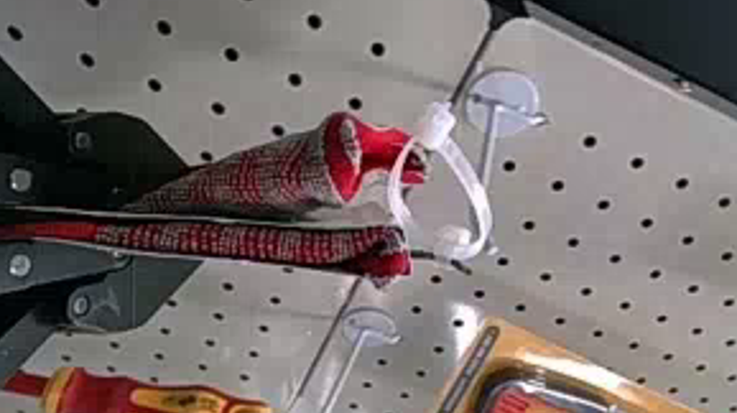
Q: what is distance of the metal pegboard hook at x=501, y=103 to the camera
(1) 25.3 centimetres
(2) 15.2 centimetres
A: 1
